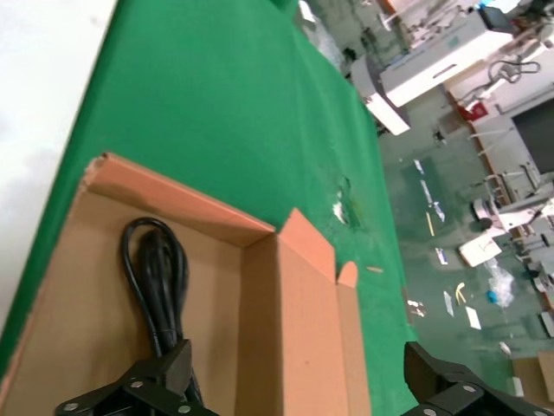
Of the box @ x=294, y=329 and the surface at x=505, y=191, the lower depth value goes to the box @ x=294, y=329.
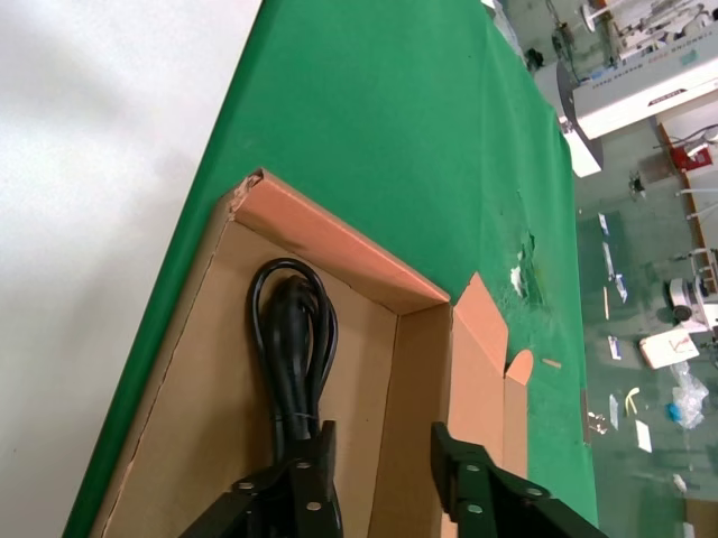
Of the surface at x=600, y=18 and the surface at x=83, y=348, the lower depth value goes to the surface at x=83, y=348.
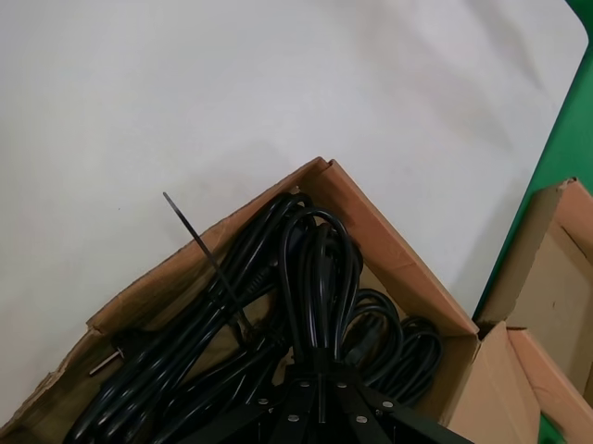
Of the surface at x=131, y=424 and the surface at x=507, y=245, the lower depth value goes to the surface at x=131, y=424.
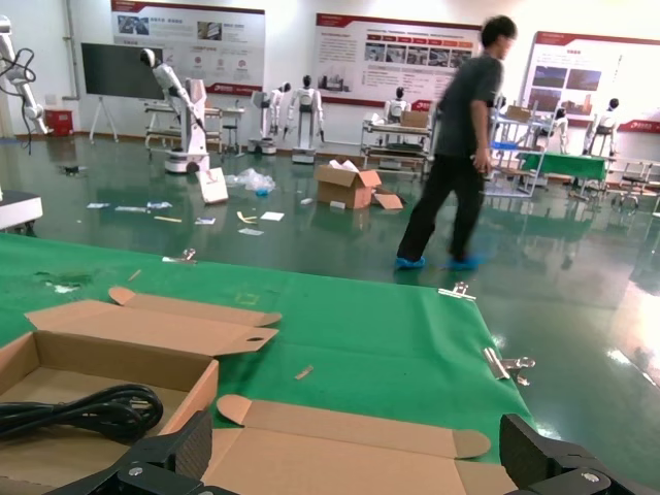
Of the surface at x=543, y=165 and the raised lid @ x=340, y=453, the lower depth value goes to the raised lid @ x=340, y=453.
